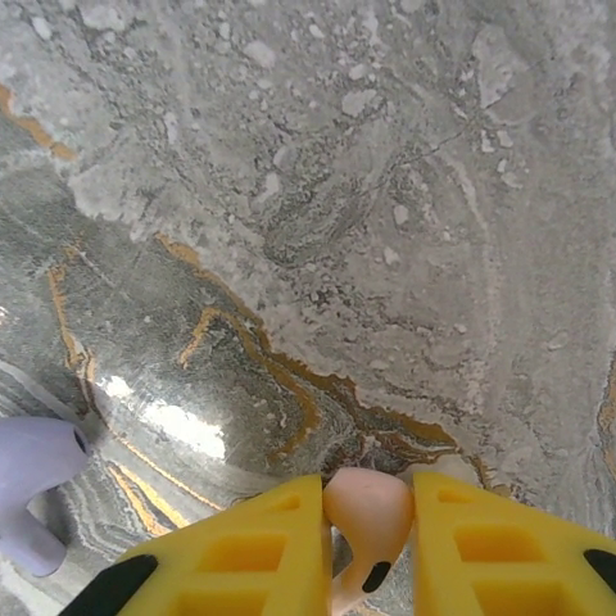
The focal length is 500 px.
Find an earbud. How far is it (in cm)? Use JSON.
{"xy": [23, 456], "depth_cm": 7.9}
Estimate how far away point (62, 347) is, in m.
0.08
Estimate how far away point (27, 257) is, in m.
0.08
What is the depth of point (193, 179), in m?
0.08
